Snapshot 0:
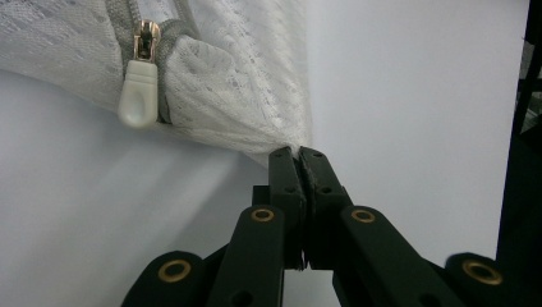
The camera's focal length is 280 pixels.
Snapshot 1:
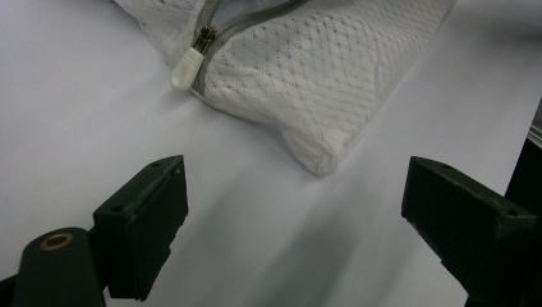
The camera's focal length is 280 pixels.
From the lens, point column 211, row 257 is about 0.113m away.
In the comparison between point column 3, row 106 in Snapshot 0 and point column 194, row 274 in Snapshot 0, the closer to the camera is point column 194, row 274 in Snapshot 0.
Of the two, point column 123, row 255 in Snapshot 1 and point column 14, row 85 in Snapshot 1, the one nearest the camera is point column 123, row 255 in Snapshot 1.
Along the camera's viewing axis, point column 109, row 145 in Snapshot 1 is 0.128m out.
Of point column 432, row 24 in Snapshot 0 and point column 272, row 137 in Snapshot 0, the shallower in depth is point column 272, row 137 in Snapshot 0.
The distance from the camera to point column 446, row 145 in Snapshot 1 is 0.159m.
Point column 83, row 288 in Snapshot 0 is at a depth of 0.092m.
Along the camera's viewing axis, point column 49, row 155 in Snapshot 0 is 0.103m out.
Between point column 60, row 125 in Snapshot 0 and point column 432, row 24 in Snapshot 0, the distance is 0.221m.
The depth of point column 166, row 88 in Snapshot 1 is 0.147m.
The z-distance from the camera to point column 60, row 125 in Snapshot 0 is 0.108m.
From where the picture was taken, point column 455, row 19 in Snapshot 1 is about 0.215m away.
